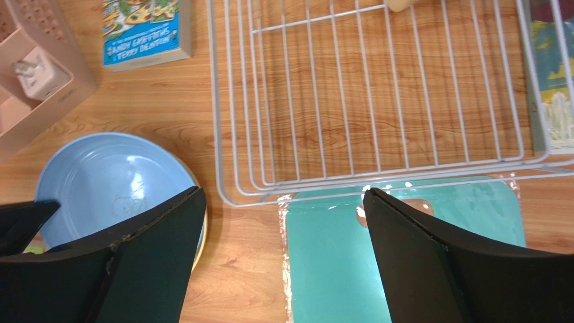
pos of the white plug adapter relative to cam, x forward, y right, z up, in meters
(0.383, -0.322, 0.111)
